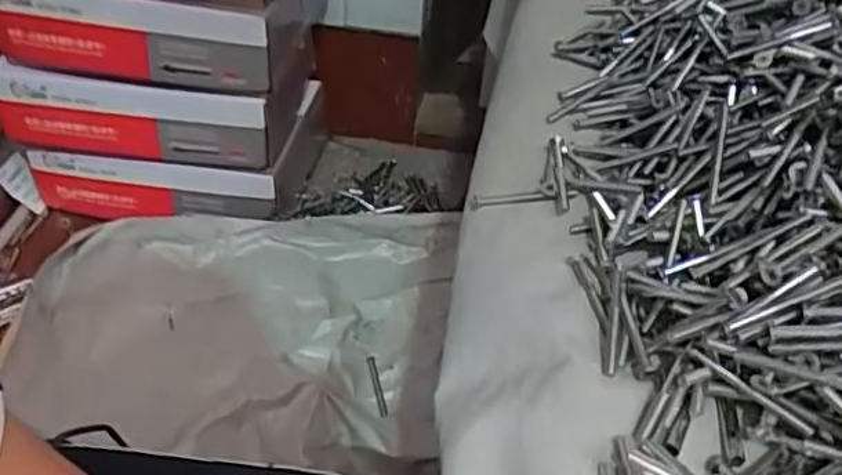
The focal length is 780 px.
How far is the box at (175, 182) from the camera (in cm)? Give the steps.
Edge pixels: (47, 205), (328, 138)
Real size ≈ 44.8 cm
Size in pixels = √((328 - 47)² + (205 - 138)²) = 289 px
Depth = focal length · real size / size in pixels = 780 · 44.8 / 289 = 120.9 cm
